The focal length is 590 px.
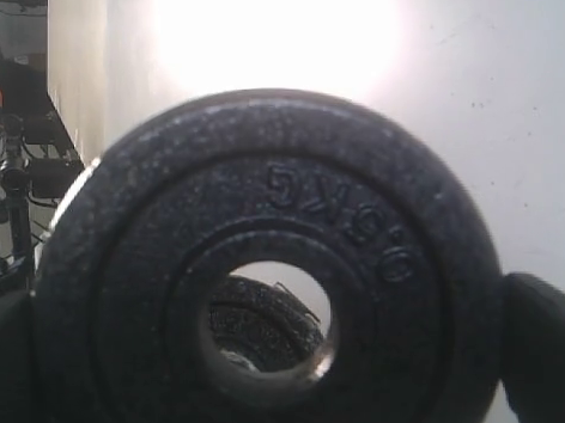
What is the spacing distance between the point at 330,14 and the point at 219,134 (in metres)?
0.274

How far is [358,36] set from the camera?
0.313 metres

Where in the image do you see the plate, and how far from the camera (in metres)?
(376, 330), 0.094 metres

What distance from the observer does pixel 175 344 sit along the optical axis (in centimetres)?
9.2

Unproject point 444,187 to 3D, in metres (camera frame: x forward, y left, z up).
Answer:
(0.092, -0.025, 0.004)

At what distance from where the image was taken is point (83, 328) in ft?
0.296

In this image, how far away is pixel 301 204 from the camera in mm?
91

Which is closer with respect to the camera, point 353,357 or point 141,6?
point 353,357

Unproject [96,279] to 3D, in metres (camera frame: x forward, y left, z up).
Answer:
(0.089, 0.028, -0.010)

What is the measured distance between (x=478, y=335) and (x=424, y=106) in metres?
0.184

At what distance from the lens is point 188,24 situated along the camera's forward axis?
581mm

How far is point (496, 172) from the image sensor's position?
0.744 ft

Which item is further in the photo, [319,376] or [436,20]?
[436,20]

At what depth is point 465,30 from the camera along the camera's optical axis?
244mm

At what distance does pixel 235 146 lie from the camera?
88mm

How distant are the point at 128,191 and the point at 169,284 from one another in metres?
0.016

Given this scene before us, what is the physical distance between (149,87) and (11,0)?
2.558 m

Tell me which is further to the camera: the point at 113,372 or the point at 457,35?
the point at 457,35
